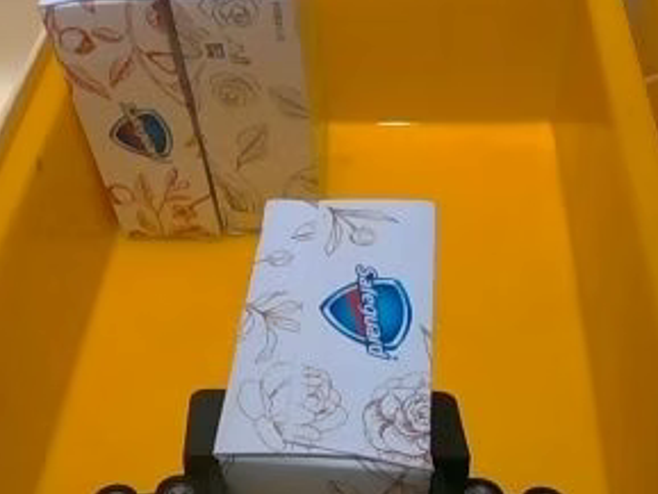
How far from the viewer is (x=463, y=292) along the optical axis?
0.296 metres

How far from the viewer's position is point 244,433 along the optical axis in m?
0.149

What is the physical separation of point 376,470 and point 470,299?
15.2cm

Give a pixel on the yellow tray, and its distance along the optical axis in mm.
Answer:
(540, 269), 299 mm

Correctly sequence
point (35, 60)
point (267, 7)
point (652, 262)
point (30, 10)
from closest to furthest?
point (652, 262), point (267, 7), point (35, 60), point (30, 10)

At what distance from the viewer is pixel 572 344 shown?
27.7 cm

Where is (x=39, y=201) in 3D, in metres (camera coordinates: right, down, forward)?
(-0.082, -0.013, 0.250)

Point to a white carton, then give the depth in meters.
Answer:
[335,347], 0.157 meters

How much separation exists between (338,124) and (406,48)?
0.139 feet

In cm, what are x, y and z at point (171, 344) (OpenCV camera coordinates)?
(-5.1, 3.1, 28.5)

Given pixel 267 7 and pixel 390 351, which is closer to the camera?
pixel 390 351

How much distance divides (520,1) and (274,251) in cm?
18.0

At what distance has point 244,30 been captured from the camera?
249mm

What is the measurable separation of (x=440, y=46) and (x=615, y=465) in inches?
6.23

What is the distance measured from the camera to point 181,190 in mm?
295

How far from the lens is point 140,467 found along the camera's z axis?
0.846ft

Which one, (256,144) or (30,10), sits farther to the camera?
(30,10)

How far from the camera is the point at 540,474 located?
250 millimetres

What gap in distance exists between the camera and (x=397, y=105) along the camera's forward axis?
1.127ft
